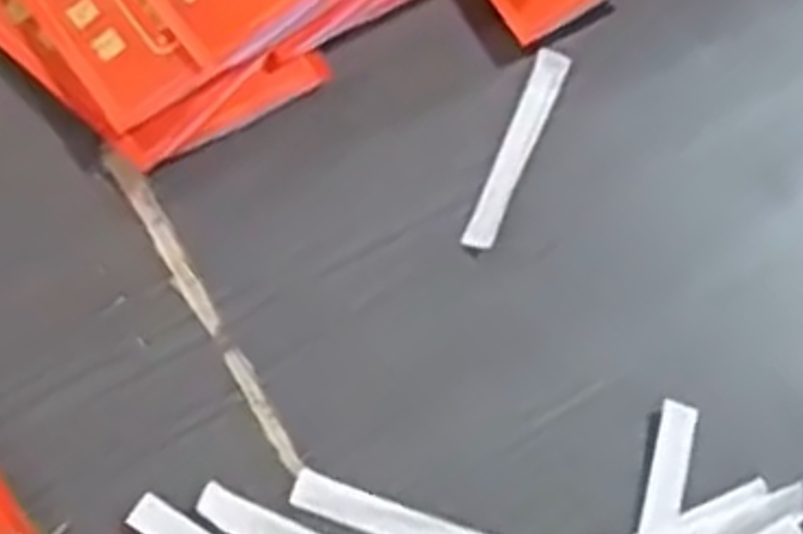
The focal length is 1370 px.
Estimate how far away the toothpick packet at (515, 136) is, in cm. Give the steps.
Edge pixels: (557, 51), (476, 250)
Actual size ~ 8.3 cm
Apparent size = sqrt((557 - 476)**2 + (250 - 51)**2) = 215 px
Distance from the camera = focal length * actual size / apparent size = 1370 * 8.3 / 215 = 52.9 cm
